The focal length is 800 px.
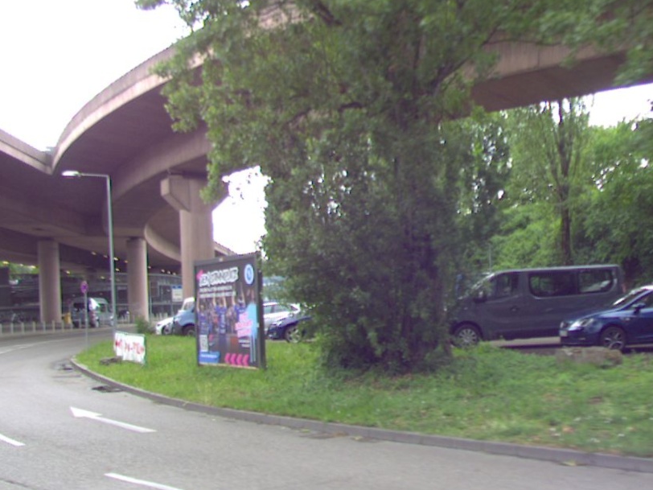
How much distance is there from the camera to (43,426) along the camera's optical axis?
12.3m

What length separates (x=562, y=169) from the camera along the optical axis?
146 ft

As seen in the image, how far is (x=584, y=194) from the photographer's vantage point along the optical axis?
154 feet

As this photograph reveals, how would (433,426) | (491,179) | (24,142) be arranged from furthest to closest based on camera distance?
1. (24,142)
2. (491,179)
3. (433,426)

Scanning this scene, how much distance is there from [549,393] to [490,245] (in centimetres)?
365

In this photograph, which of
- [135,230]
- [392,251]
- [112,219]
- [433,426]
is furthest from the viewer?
[135,230]

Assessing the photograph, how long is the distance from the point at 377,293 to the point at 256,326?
501 centimetres

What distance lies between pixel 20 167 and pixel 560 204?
41.5 metres

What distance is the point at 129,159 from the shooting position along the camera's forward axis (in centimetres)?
5693

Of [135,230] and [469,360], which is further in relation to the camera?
[135,230]

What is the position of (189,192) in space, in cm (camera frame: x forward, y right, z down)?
(4973, -813, -298)

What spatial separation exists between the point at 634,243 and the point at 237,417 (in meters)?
35.3

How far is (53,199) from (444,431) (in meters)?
73.5

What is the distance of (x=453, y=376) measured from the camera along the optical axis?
45.3 feet

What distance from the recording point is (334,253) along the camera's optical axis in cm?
1486

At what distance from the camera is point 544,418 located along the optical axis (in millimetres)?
9967

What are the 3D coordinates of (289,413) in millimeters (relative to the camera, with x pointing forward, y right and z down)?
(12321, -557, 2529)

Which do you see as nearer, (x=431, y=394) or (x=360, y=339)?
(x=431, y=394)

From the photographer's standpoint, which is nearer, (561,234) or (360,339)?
(360,339)

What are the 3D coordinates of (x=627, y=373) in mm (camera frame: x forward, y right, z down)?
(12355, 4832, 1993)

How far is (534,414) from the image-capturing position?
407 inches

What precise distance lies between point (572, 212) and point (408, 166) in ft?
111

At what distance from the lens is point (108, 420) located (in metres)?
12.9
